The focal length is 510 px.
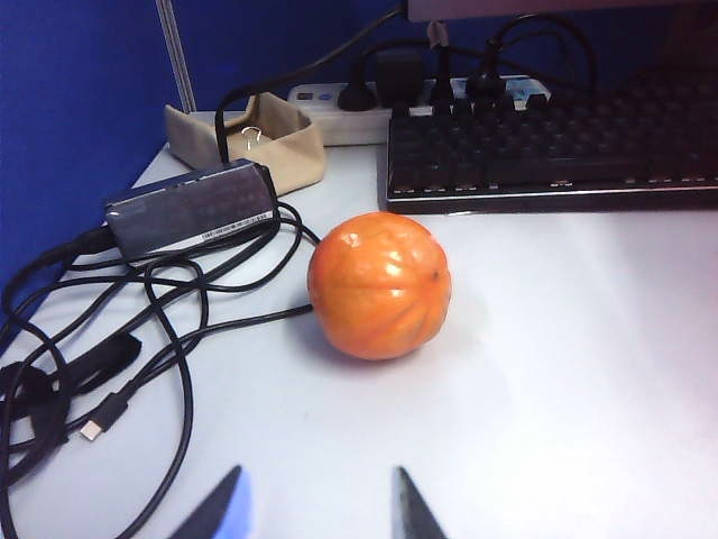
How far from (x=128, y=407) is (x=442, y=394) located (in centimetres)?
16.4

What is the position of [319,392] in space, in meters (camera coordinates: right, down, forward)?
(-0.026, 0.065, 0.270)

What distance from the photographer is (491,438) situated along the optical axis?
24.3 cm

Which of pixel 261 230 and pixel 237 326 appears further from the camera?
pixel 261 230

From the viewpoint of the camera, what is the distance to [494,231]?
37.9cm

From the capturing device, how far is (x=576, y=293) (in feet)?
1.052

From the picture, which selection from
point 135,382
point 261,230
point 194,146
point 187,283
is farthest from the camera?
point 194,146

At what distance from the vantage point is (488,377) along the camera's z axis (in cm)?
27.2

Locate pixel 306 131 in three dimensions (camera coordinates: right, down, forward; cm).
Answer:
(-5.4, -12.1, 44.5)

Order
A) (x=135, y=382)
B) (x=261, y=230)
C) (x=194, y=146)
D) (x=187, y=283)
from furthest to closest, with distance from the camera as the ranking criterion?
(x=194, y=146) > (x=261, y=230) > (x=187, y=283) > (x=135, y=382)

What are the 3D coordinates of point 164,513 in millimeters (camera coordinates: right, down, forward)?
(-89, 106, 223)

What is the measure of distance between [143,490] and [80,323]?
0.118 metres

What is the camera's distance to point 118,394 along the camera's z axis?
0.871ft

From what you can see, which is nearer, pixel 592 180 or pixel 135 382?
pixel 135 382

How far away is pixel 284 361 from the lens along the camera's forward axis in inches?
11.38

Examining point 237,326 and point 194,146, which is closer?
point 237,326

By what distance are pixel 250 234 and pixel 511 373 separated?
0.215m

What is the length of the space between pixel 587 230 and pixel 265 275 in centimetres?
23.5

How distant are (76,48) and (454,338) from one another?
0.358 m

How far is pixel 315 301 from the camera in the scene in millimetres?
264

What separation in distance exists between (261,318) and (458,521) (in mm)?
162

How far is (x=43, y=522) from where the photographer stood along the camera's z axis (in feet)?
0.729

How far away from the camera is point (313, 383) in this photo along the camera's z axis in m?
0.274
